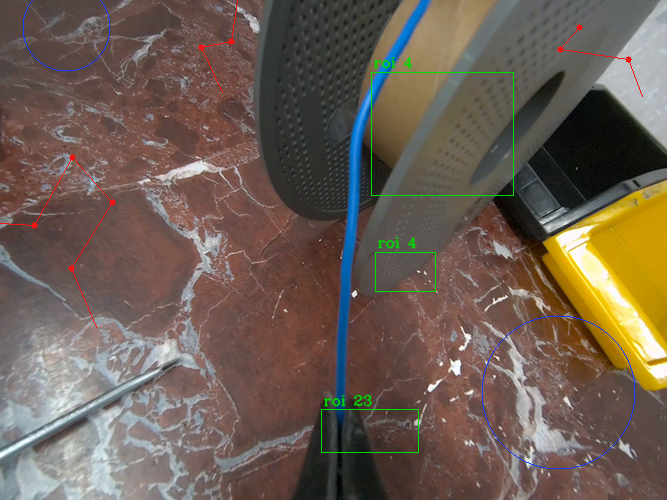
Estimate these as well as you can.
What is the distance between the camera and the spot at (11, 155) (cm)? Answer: 17.0
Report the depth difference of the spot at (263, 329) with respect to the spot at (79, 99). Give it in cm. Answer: -3.4
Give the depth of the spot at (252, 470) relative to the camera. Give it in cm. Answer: 13.6
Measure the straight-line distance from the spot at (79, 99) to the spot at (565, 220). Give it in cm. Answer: 37.9
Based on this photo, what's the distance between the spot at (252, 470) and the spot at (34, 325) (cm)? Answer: 12.3
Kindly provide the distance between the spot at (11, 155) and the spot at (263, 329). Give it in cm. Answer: 17.9
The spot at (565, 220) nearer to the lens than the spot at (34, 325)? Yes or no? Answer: no
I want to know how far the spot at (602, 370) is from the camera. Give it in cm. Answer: 23.1
